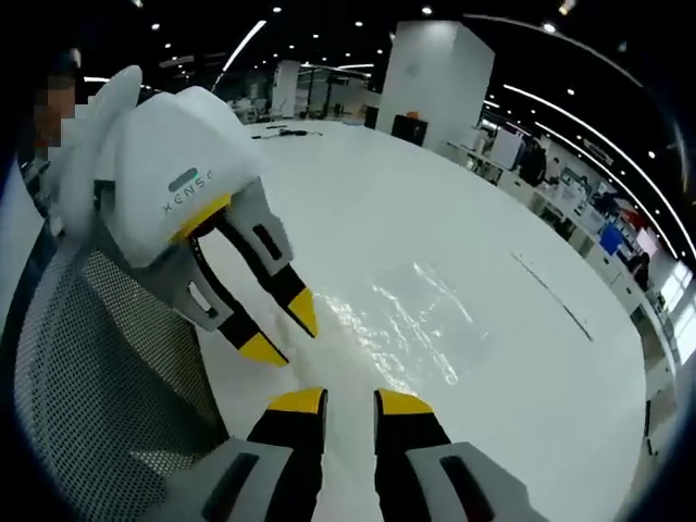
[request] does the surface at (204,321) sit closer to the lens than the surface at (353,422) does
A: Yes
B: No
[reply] A
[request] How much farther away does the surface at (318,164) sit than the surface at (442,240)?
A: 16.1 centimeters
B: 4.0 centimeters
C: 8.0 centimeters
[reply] A
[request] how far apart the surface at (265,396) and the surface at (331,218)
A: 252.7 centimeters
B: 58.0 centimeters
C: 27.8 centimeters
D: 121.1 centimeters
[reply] C
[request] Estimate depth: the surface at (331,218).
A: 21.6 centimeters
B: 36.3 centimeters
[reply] B
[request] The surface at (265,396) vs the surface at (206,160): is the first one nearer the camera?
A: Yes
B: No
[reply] B
